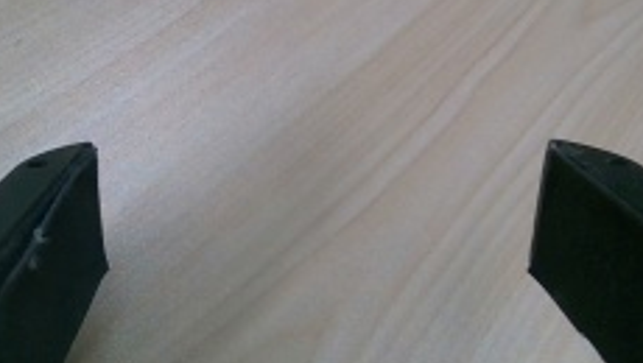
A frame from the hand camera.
Input: Estimate depth: pixel x=356, y=96.
Output: Close to 6.3 inches.
Input: How far are pixel x=356, y=96 and pixel x=462, y=1 from each other?
Output: Somewhere around 2.2 inches.
Input: Is pixel x=636, y=85 further away from the camera than pixel x=465, y=358?
Output: Yes.
Input: So which is further, pixel x=462, y=1 or pixel x=594, y=227?
Output: I'd go with pixel x=462, y=1.
Input: how far away is pixel x=610, y=208 from the camera in this shot
Output: Its depth is about 3.3 inches.
Input: For this image, determine the depth of pixel x=65, y=269.
Output: I'd say 3.1 inches.
